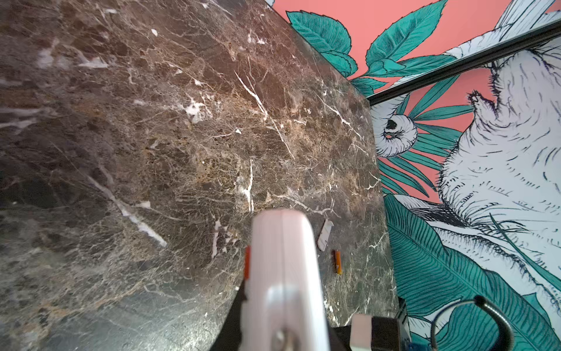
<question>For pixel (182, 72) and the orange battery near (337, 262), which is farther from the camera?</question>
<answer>orange battery near (337, 262)</answer>
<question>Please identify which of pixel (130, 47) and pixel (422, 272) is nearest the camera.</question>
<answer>pixel (130, 47)</answer>
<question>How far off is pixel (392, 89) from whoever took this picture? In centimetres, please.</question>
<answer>77.6</answer>
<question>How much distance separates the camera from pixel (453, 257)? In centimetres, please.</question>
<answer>63.7</answer>
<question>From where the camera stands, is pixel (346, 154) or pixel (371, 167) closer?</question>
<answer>pixel (346, 154)</answer>
